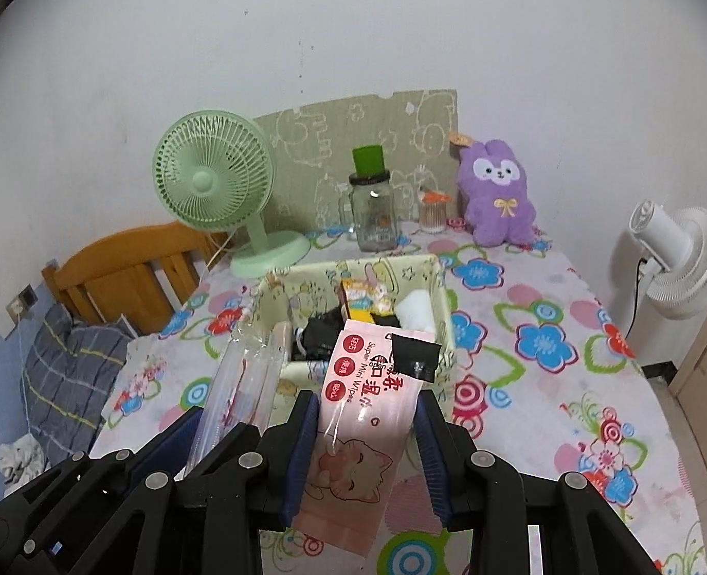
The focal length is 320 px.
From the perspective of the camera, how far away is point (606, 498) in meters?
0.156

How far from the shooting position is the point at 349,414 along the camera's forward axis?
0.112 m

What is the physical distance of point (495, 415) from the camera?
26.1 cm

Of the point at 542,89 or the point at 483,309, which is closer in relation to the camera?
the point at 483,309

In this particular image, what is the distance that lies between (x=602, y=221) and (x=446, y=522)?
83.4 centimetres

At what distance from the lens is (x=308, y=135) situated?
60.2cm

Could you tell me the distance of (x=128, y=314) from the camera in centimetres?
89.5

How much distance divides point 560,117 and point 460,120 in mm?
227

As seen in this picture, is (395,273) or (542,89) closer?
(395,273)

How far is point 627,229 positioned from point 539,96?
42.5 centimetres

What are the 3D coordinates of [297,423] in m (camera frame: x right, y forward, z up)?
(-0.018, 0.093, -0.043)

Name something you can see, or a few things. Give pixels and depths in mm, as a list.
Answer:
- fabric basket [440, 296]: 273 mm

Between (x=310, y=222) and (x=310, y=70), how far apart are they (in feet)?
1.129

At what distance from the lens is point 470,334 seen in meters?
0.358

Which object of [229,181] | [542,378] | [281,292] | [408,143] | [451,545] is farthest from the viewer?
[408,143]

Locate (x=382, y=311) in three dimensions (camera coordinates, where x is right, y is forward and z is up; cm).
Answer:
(2.8, 30.5, -2.3)

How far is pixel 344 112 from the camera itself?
0.571 metres

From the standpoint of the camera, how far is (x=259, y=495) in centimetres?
6.4
